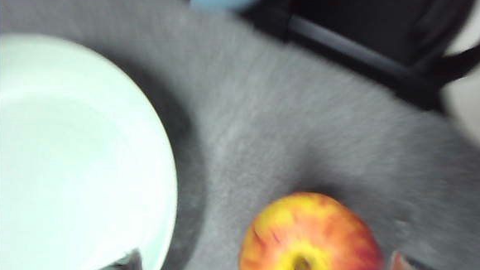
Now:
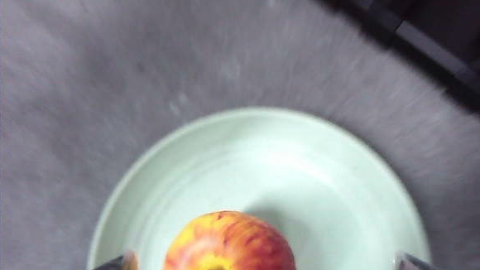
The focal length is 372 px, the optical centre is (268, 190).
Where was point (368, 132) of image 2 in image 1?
[119, 56]
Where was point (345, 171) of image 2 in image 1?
[89, 95]
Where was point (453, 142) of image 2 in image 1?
[199, 48]
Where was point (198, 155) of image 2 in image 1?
out of view
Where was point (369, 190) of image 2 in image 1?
[114, 109]
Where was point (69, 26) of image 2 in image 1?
out of view
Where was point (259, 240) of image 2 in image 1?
moved
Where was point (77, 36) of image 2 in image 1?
out of view
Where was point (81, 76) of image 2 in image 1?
out of view
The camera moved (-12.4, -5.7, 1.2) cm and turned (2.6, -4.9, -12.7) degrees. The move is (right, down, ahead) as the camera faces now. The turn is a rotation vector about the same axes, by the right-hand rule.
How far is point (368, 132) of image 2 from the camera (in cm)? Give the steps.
Match in image 1: (119, 56)
Lens distortion: small
Corrected for the turn = (119, 56) rotated by (-2.6, 4.9, 12.7) degrees = (186, 53)
Disparity in x = 186 - 368 = -182 px
Pixels from centre = 186 - 268 = -82 px
Depth = (focal length * move right - pixels from centre * move ahead) / disparity = (372 * (-12.4) - (-82) * 1.2) / (-182) = (-4612.8 - (-98.4)) / (-182) = -4514.4 / (-182) = 24.8 cm
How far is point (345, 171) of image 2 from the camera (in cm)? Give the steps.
Match in image 1: (89, 95)
Lens distortion: small
Corrected for the turn = (89, 95) rotated by (-2.6, 4.9, 12.7) degrees = (150, 84)
Disparity in x = 150 - 345 = -195 px
Pixels from centre = 150 - 268 = -118 px
Depth = (focal length * move right - pixels from centre * move ahead) / disparity = (372 * (-12.4) - (-118) * 1.2) / (-195) = (-4612.8 - (-141.6)) / (-195) = -4471.2 / (-195) = 22.9 cm
